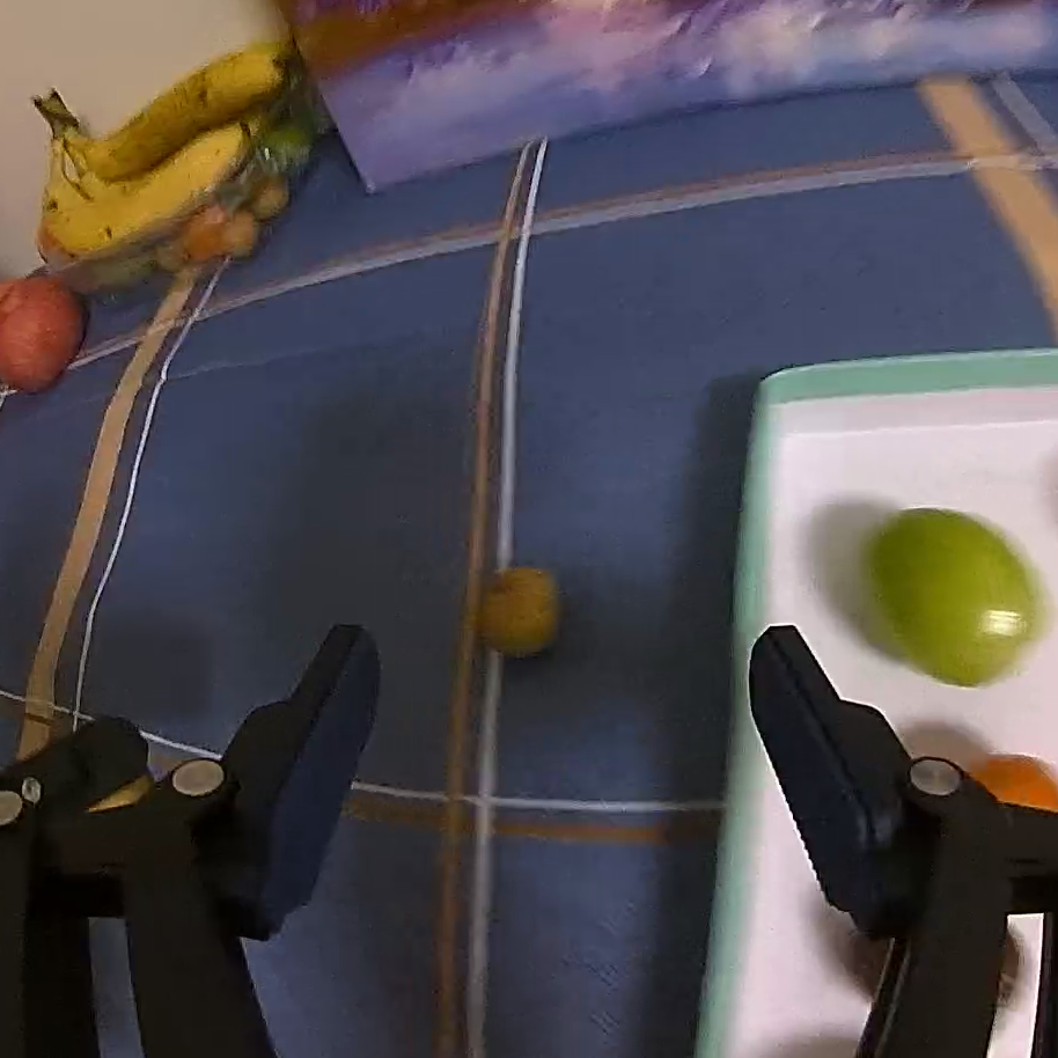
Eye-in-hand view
Which item is bigger in physical size, the green fruit located at <956, 595> or the loose tan fruit located at <519, 610>?
A: the loose tan fruit B: the green fruit
B

which way should the green fruit located at <956, 595> move sideways to be horizontally centered in the image? select one please.
A: left B: right
A

Relative to the loose tan fruit located at <519, 610>, is the green fruit located at <956, 595> on the left or the right in the image?
A: left B: right
B

